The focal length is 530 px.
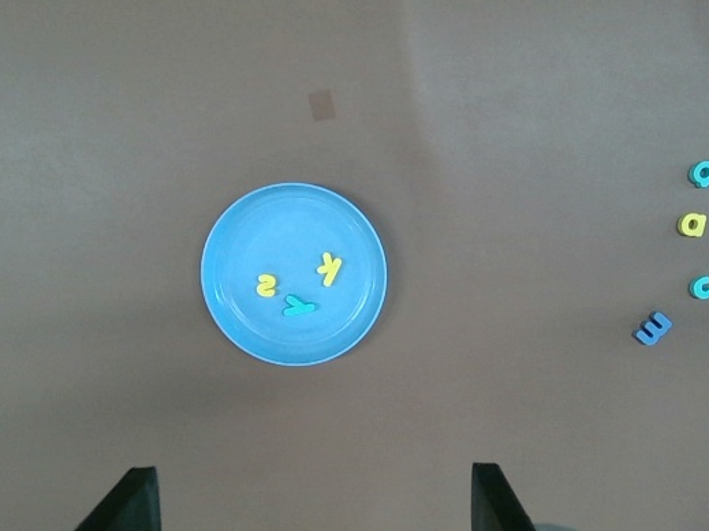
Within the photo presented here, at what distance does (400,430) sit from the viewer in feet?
2.004

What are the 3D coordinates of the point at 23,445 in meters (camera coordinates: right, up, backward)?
(-0.392, -0.214, -0.615)

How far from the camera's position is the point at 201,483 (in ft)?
2.038

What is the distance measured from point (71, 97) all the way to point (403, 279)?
40.5 cm

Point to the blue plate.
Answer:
[279, 223]

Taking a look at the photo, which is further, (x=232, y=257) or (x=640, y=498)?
(x=640, y=498)

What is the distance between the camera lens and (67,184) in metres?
0.572

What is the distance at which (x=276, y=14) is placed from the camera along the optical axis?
0.546 meters

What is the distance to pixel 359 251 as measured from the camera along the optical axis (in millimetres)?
574

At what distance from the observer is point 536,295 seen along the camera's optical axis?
0.588 m

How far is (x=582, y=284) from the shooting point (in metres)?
0.586

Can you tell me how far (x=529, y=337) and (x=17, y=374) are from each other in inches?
23.19

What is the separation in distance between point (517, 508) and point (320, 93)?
0.502 metres

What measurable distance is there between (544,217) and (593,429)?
10.04 inches

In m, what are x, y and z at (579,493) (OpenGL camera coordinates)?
(0.267, -0.271, -0.621)

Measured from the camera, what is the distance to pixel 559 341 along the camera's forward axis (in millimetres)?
595
